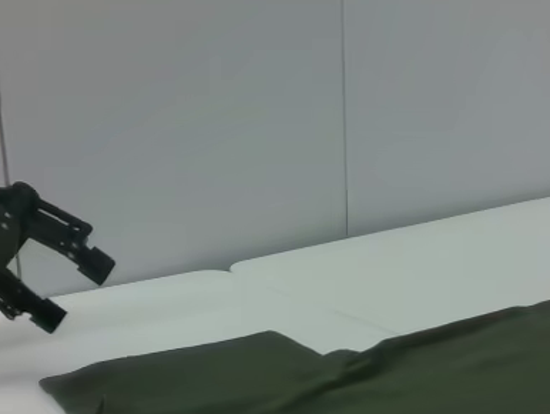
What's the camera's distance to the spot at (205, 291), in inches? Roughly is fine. 32 in
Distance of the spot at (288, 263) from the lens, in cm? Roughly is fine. 91 cm
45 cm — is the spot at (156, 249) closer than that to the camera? no
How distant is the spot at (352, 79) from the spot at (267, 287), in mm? 298 mm
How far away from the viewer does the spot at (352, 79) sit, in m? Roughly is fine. 0.99 m
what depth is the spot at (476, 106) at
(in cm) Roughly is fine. 111 cm
